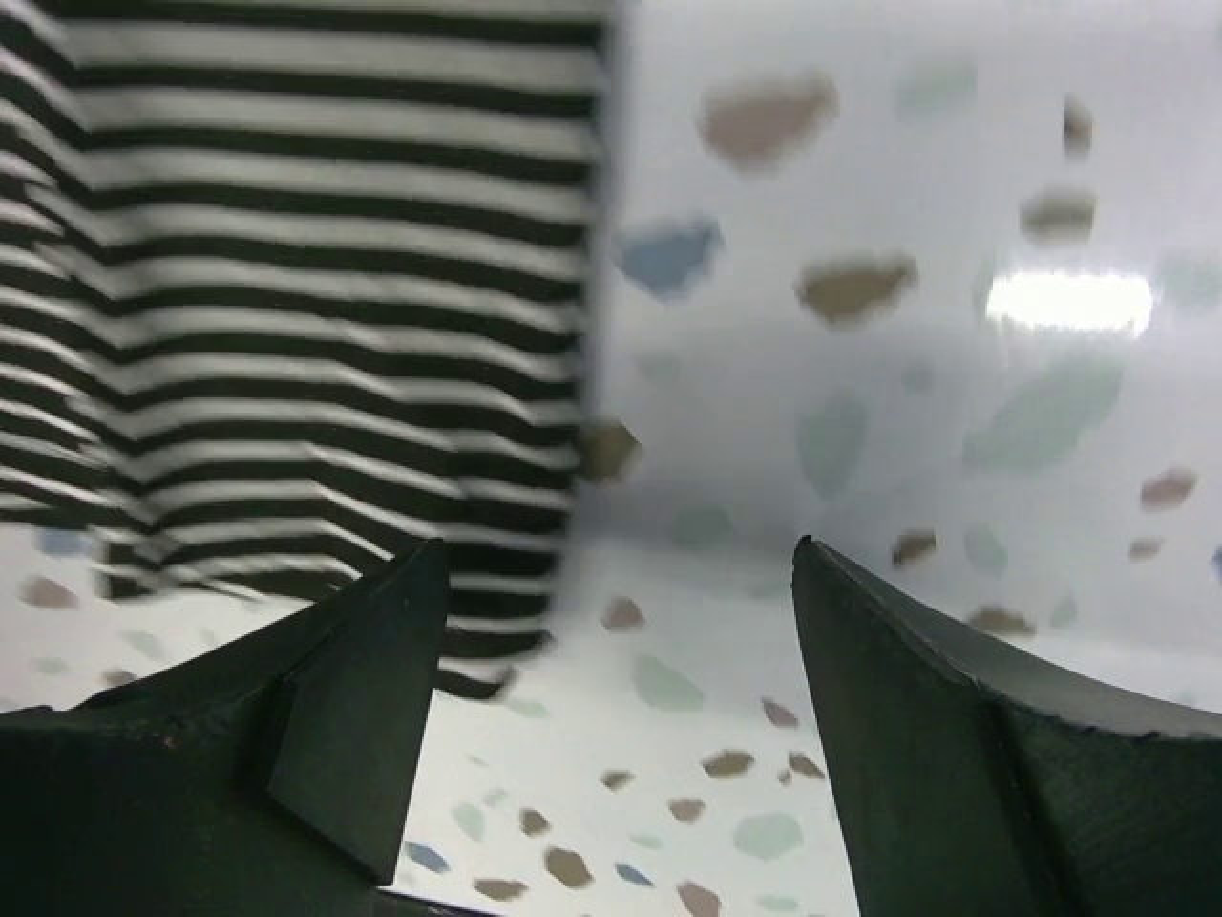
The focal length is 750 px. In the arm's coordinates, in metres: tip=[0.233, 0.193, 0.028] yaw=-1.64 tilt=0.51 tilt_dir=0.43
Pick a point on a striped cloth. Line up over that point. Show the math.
Striped cloth: at (294, 220)
Going straight down, the gripper lands at: (635, 529)
Gap right in the picture ≈ -0.066 m
Gap up in the picture ≈ 0.063 m
Picture right, in the arm's axes = (cos(yaw), sin(yaw)) = (cos(-1.64), sin(-1.64)) = (-0.069, -0.998)
Picture up, in the arm's axes = (-sin(yaw), cos(yaw)) = (0.998, -0.069)
Move = gap right × picture right + gap up × picture up = -0.066 × (-0.069, -0.998) + 0.063 × (0.998, -0.069) = (0.067, 0.062) m
New position = tip + move = (0.233, 0.193) + (0.067, 0.062) = (0.300, 0.255) m
Distance to move = √(0.067² + 0.062²) = 0.091 m
Lined up already (within 0.02 m)? 0.091 ≥ 0.02, so no
